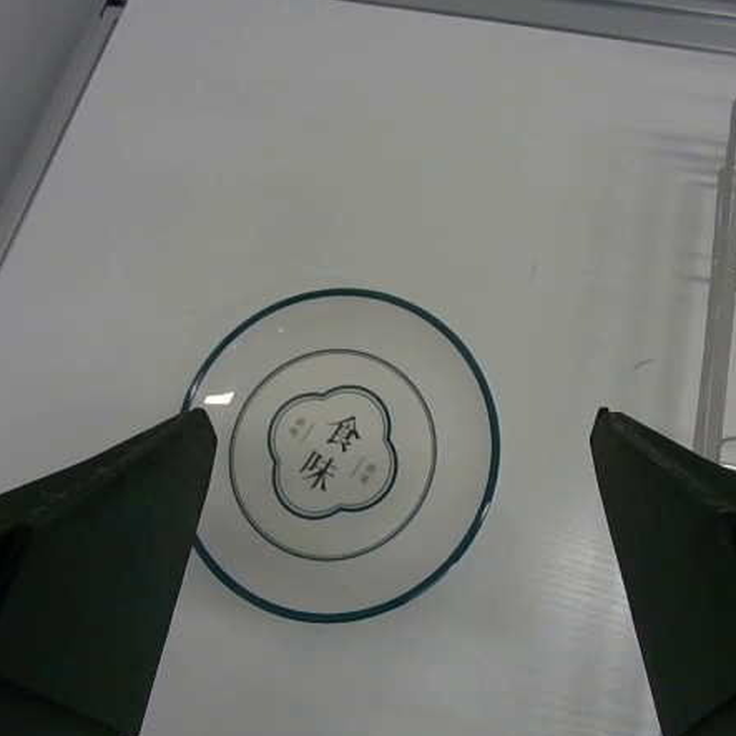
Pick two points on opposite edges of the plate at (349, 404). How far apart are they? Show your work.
Real span ≈ 18.8 cm
Edges: (328, 289), (359, 618)
Span in the image = √((359 − 328)² + (618 − 289)²) = 330 px
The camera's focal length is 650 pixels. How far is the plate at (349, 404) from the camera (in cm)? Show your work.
Depth = focal length × real span ÷ span in the image = 650 × 18.8 ÷ 330 = 37.0 cm
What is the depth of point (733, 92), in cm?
42.3
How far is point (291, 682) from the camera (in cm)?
33.4
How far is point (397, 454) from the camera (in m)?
0.364
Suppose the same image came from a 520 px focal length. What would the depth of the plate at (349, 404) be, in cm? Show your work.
Depth = focal length × real span ÷ span in the image = 520 × 18.8 ÷ 330 = 29.6 cm
